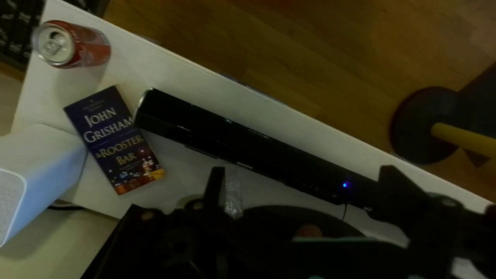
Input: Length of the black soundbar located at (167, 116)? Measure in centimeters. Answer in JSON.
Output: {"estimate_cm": 46}
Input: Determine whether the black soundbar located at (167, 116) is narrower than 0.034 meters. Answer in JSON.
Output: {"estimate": false}
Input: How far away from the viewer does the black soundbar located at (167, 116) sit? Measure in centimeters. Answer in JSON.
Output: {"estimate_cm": 47}
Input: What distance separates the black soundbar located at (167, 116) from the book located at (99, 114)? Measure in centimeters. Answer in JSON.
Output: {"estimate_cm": 14}
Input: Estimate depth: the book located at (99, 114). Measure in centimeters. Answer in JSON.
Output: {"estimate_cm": 51}
